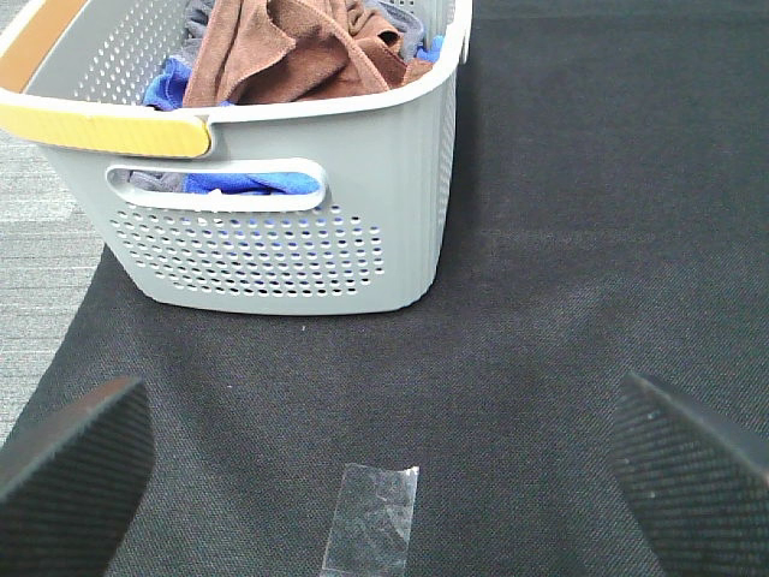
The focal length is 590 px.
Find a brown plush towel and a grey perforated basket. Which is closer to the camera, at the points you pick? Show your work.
Brown plush towel: pixel (294, 48), depth ~ 45.2 cm
Grey perforated basket: pixel (276, 248), depth ~ 36.4 cm
Comparison: 36.4 < 45.2
Closer to the camera: grey perforated basket
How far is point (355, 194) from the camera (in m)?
0.324
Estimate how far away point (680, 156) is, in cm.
51.0
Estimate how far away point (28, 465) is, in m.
0.083
